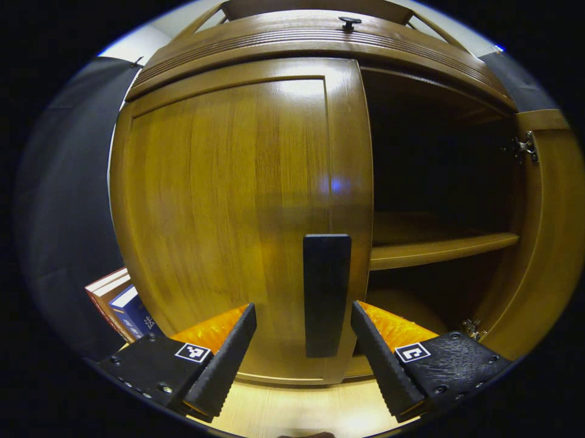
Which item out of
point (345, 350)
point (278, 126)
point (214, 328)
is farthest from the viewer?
point (345, 350)

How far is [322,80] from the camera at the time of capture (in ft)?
0.40

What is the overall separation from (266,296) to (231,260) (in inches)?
2.02

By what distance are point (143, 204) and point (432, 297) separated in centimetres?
55.9

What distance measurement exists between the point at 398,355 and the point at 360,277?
0.10 metres

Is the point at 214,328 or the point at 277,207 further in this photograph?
the point at 277,207

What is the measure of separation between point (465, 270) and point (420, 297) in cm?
16.5

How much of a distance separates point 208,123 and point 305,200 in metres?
0.11

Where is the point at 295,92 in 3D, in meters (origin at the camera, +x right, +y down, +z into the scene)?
(0.000, -0.115, 0.125)

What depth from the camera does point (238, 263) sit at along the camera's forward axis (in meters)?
0.16

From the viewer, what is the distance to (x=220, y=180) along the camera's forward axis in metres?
0.15

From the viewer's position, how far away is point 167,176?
0.15m

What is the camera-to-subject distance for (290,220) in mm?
152

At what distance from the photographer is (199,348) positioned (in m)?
0.07

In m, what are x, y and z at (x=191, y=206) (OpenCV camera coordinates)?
(-0.088, -0.012, 0.153)

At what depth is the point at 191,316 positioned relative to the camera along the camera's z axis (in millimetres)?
184

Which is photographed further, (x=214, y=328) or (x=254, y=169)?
(x=254, y=169)

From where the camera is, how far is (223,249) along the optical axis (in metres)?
0.16

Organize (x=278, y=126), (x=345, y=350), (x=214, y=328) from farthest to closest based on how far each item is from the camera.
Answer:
1. (x=345, y=350)
2. (x=278, y=126)
3. (x=214, y=328)

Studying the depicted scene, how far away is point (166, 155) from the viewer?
0.463ft

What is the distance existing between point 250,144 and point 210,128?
0.133ft

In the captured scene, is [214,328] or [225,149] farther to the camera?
[225,149]

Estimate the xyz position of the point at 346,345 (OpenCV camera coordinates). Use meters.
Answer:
(0.058, 0.167, 0.175)
